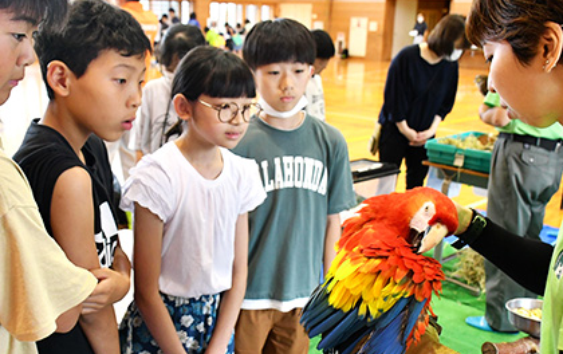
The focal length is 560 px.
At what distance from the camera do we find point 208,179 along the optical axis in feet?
5.17

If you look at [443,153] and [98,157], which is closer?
[98,157]

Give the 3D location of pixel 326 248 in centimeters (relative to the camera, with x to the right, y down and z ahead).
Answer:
(16, 26, 202)

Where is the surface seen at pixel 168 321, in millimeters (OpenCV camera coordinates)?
(-308, 392, 1495)

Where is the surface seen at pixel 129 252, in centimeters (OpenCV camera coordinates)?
(-77, 38, 279)

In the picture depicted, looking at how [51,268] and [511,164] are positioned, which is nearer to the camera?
[51,268]

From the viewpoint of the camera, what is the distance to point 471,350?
3104mm

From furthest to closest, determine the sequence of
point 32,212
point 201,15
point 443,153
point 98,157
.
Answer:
point 201,15 > point 443,153 > point 98,157 > point 32,212

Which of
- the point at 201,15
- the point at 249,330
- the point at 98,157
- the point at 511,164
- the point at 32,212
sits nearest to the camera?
the point at 32,212

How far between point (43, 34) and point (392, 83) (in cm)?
321

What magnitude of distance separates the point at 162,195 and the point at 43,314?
642 mm

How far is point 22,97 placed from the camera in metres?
10.2

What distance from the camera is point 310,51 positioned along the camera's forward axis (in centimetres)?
197

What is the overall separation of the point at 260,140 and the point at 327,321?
898 mm

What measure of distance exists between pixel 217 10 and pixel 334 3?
4528 mm

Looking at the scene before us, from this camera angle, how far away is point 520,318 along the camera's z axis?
141 centimetres

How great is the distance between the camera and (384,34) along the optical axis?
20.8 metres

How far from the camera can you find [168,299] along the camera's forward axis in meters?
1.58

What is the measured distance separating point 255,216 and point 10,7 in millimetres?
1146

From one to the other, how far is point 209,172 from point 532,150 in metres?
2.20

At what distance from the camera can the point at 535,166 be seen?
10.3 ft

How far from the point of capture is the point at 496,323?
3.32 m

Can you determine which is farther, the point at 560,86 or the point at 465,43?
the point at 465,43
